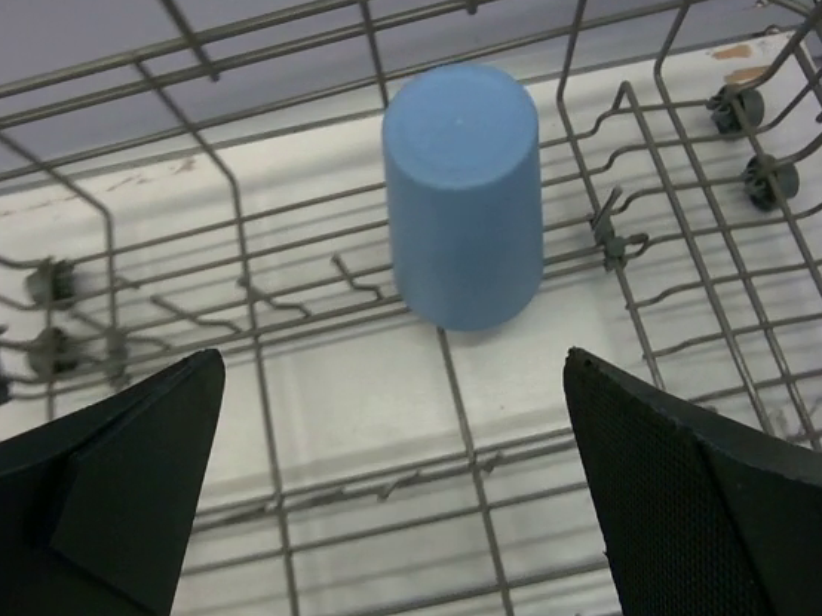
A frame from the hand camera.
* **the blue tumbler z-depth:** 0.224 meters
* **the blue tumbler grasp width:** 0.065 meters
